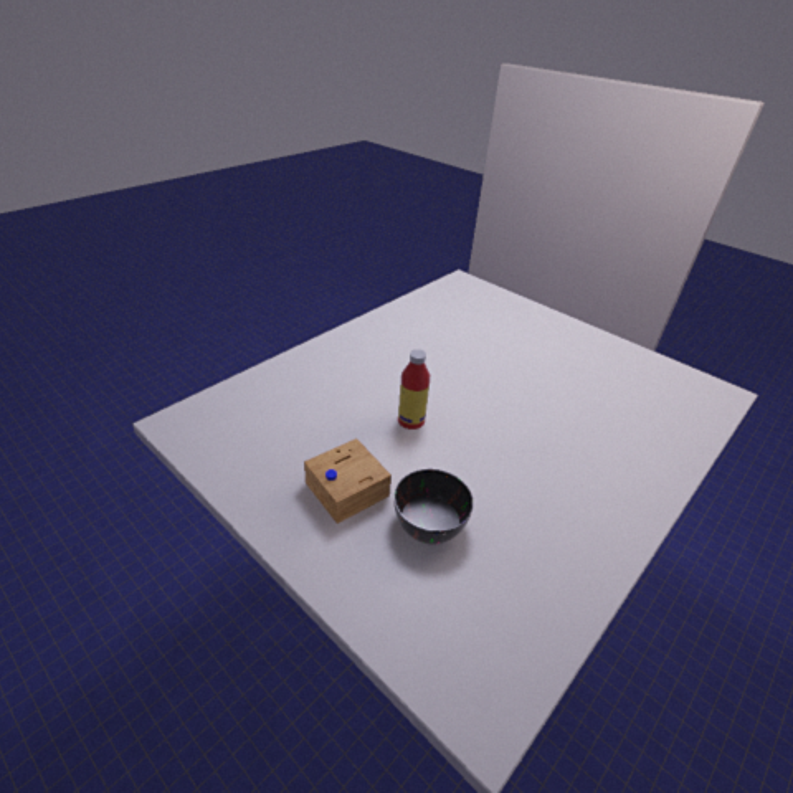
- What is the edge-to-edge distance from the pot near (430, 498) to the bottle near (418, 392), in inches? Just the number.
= 6.2
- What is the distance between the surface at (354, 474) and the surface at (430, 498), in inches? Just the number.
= 5.5
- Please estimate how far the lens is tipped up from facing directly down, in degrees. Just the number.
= 51
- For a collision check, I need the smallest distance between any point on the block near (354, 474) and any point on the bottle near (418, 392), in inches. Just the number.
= 5.0
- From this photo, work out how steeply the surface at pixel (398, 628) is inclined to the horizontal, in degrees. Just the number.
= 0
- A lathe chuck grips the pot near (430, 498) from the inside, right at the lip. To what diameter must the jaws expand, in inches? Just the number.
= 4.9
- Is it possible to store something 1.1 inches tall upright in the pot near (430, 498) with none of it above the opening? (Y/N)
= Y.
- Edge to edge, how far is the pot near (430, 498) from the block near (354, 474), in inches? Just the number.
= 0.8
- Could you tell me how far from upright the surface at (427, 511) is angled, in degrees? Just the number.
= 90
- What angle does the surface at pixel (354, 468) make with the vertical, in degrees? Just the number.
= 89
